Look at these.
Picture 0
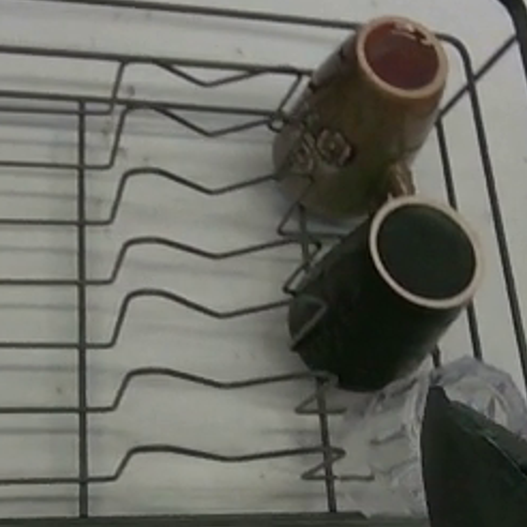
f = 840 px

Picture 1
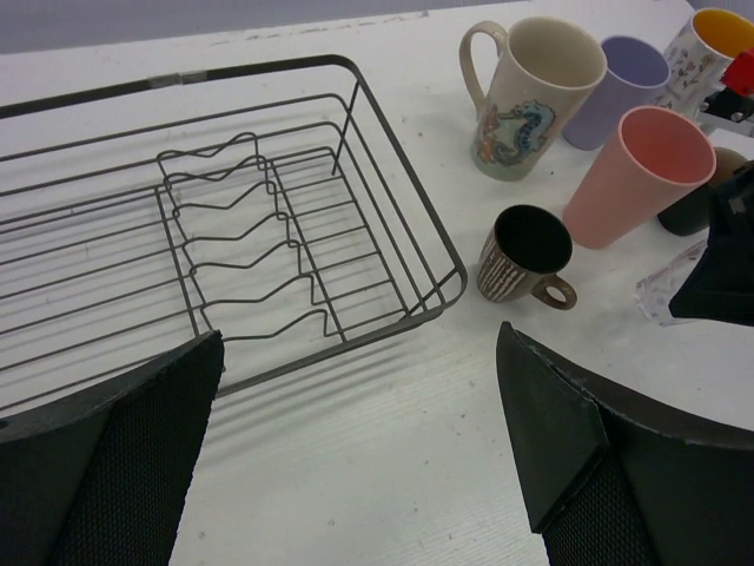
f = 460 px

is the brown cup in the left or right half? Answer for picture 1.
right

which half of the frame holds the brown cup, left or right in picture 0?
right

